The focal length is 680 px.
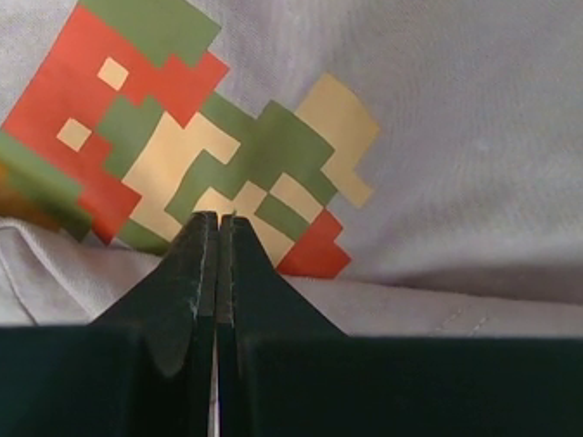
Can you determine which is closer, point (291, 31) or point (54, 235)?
point (291, 31)

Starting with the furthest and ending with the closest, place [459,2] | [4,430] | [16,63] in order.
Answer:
[16,63], [459,2], [4,430]

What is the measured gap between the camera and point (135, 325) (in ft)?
0.277

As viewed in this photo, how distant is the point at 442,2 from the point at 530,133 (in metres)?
0.036

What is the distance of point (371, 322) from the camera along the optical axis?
171 mm

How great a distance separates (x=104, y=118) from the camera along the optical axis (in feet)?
0.569

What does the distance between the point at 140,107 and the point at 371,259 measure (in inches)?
2.78

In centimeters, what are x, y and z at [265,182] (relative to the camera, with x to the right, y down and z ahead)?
(-0.7, -1.0, 17.4)

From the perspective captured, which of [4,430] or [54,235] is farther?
[54,235]

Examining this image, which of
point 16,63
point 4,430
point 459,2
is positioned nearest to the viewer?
point 4,430

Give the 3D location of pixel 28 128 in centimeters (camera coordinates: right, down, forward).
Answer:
(-7.1, -2.4, 17.7)

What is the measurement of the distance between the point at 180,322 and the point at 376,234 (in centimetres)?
9.5

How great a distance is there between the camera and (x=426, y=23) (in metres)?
0.153

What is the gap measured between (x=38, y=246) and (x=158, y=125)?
4.6 cm

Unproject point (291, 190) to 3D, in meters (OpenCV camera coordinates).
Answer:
(0.000, -0.007, 0.174)

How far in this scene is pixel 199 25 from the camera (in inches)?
6.27

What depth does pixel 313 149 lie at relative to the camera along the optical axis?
0.169 metres

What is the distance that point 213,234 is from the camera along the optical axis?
0.129 m

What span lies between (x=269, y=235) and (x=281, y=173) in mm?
18

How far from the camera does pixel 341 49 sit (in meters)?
0.159

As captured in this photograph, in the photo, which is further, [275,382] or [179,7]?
[179,7]

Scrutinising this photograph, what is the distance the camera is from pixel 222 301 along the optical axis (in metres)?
0.096

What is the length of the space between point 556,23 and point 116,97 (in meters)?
0.106
